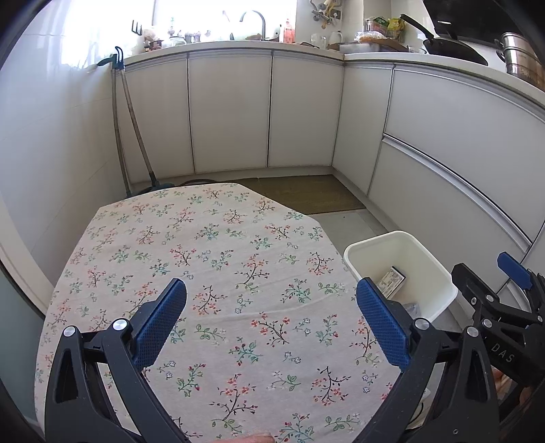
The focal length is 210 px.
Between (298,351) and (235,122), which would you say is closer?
(298,351)

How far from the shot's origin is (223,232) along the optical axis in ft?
1.392

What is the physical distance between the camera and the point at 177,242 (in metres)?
0.392

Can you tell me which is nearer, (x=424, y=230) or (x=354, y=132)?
(x=424, y=230)

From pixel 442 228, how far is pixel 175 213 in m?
0.793

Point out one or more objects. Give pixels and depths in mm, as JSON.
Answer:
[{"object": "floral tablecloth", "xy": [204, 245], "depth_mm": 393}]

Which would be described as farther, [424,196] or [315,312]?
[424,196]

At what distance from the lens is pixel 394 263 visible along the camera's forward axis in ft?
1.579

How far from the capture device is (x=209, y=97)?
840 millimetres

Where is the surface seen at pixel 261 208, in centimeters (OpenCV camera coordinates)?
(-2.7, -3.4, 51.3)

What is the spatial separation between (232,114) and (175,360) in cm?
100.5

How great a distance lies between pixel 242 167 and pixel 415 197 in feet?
2.837

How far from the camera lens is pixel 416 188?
0.627 metres

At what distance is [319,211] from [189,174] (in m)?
0.702

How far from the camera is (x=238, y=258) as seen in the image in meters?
0.371

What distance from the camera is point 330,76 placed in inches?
34.94

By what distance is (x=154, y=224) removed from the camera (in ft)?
1.374

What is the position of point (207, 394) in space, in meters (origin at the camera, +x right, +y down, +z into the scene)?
(-0.078, 0.208, 0.182)
